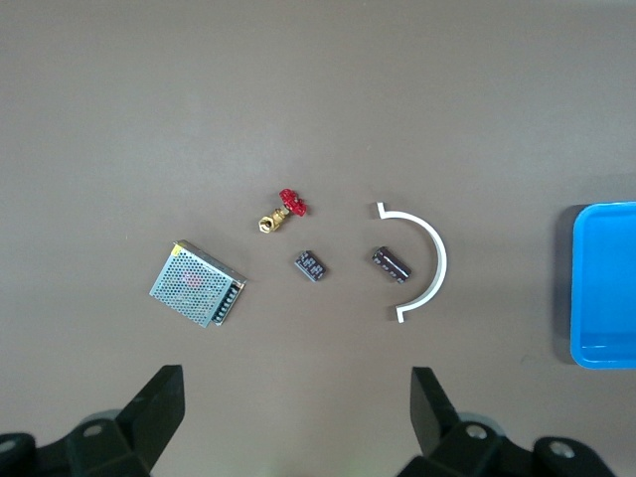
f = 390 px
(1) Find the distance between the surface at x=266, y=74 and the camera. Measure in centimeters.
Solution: 61.1 centimeters.
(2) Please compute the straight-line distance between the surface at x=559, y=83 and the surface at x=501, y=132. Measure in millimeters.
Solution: 111 millimeters.
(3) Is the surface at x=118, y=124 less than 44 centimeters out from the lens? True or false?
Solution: False.
